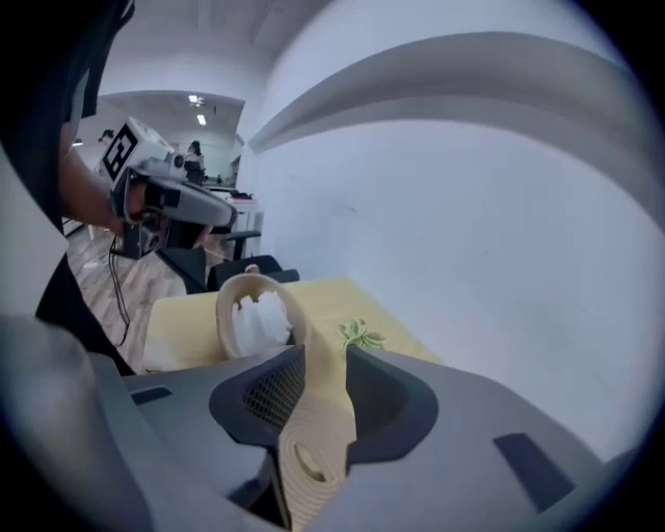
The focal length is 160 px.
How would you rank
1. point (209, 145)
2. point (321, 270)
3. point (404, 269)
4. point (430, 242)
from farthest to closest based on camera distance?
point (209, 145), point (321, 270), point (404, 269), point (430, 242)

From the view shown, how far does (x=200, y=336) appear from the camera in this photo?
0.245m

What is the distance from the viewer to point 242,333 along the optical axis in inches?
9.27

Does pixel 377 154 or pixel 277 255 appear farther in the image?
pixel 277 255

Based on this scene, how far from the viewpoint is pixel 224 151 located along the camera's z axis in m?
2.783

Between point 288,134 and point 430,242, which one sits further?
point 288,134

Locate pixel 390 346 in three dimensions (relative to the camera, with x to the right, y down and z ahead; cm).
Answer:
(15.5, 22.0, 38.7)

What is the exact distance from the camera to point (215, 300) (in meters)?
0.330

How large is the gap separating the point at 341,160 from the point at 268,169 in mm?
1013

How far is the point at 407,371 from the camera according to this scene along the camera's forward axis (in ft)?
0.210

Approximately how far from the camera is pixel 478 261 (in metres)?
0.292

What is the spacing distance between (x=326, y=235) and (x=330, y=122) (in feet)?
1.885

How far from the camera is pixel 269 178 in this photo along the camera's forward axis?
1246 mm

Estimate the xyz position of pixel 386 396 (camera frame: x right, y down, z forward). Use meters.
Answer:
(0.028, 0.069, 0.066)

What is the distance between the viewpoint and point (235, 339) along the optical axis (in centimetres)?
22.5

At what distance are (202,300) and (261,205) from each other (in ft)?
4.511

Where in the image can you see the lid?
[311, 437]

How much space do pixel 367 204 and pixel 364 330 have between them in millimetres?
429
